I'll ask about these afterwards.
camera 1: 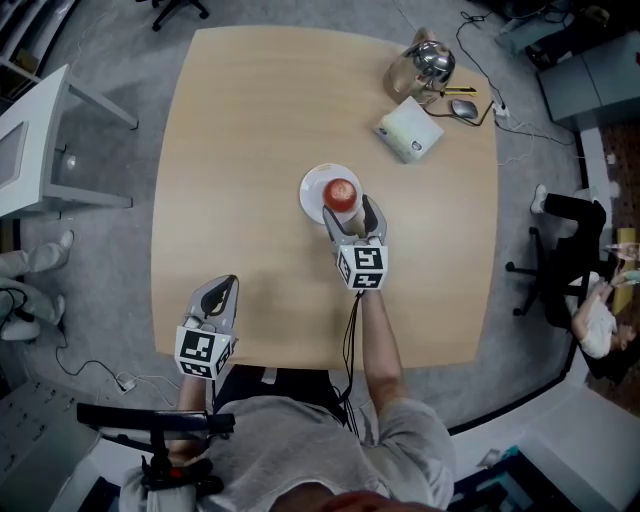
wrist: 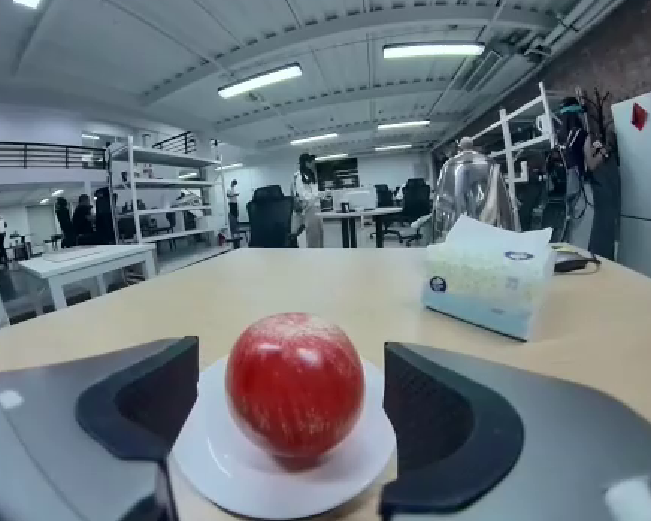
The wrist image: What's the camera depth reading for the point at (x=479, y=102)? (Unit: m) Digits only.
3.55
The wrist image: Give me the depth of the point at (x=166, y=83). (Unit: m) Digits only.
2.06
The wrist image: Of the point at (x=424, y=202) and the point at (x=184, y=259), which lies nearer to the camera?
point at (x=184, y=259)
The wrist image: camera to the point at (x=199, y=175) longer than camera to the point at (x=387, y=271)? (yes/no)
Yes
